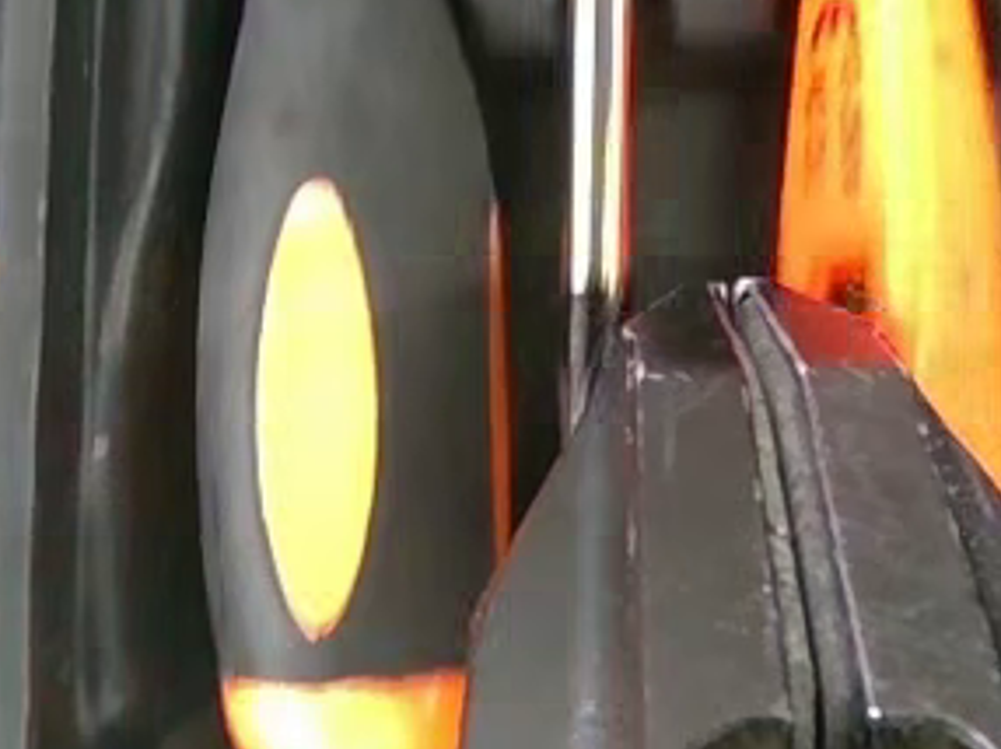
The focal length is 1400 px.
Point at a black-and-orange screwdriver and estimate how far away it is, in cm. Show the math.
Location: (337, 362)
Opposite edges: (222, 118), (477, 108)
Apparent span = sqrt((477 - 222)**2 + (118 - 108)**2) = 255 px
Physical span ~ 1.9 cm
Distance = focal length * physical span / apparent span = 1400 * 1.9 / 255 = 10.4 cm
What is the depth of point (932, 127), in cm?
9.8
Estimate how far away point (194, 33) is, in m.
0.11
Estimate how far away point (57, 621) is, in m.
0.10
